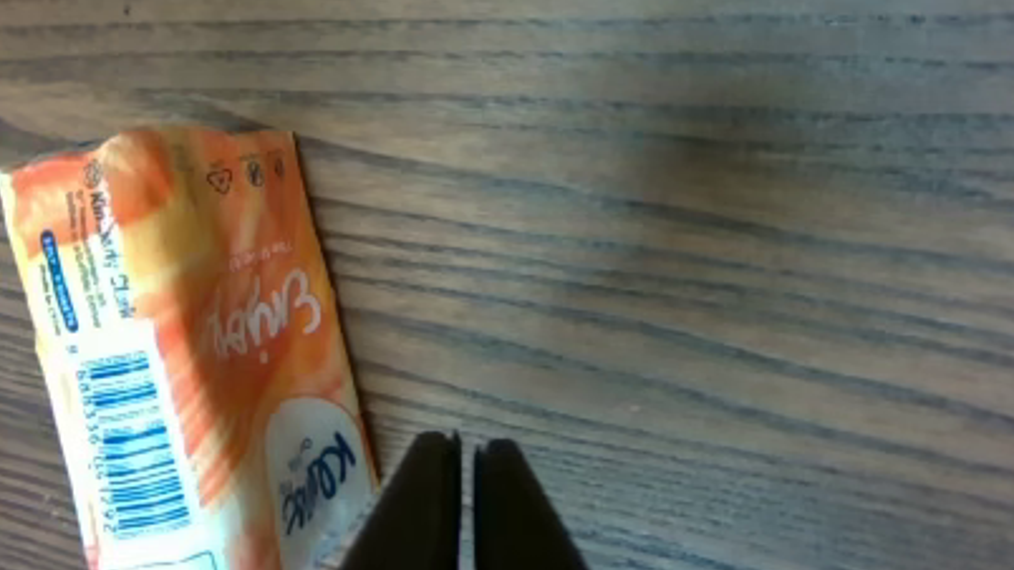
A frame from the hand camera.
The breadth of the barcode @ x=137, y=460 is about 1.2 cm.
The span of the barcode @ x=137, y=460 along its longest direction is 2.7 cm.
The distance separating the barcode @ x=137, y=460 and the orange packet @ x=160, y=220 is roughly 3.5 cm.
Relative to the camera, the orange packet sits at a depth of 11.8 cm.
